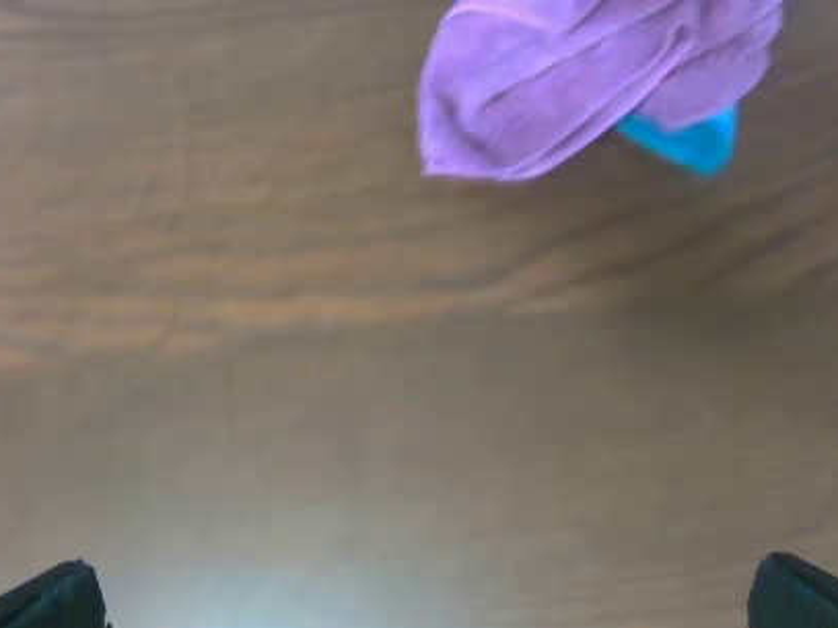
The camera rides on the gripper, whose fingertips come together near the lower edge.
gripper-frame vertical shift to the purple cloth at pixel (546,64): up 7.1 cm
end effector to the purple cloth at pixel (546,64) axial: 27.2 cm
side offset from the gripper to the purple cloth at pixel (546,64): right 6.0 cm
